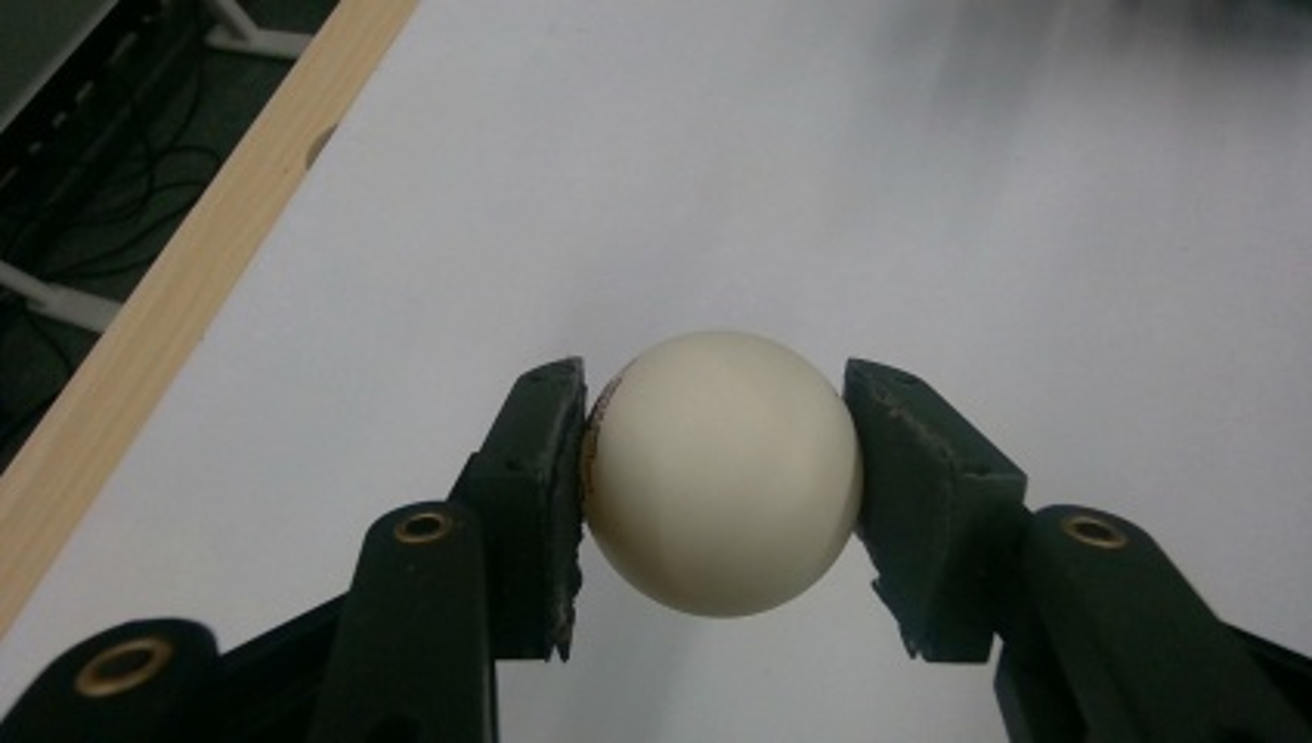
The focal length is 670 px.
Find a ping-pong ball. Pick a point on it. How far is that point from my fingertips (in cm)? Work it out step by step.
Where the fingertips would meet: pixel (713, 416), depth: about 11.4 cm
Ping-pong ball: pixel (722, 456), depth: about 8.3 cm
Forward = object depth - fingertip depth = 8.3 - 11.4 = -3.1 cm
Right of the fingertips: about -0.1 cm
Down from the fingertips: about 0.3 cm
Distance = sqrt(forward^2 + right^2 + down^2) = sqrt((-3.1)^2 + (-0.1)^2 + 0.3^2) = 3.1 cm
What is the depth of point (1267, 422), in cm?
24.8
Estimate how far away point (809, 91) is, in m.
0.35
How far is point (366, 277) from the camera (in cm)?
36.1
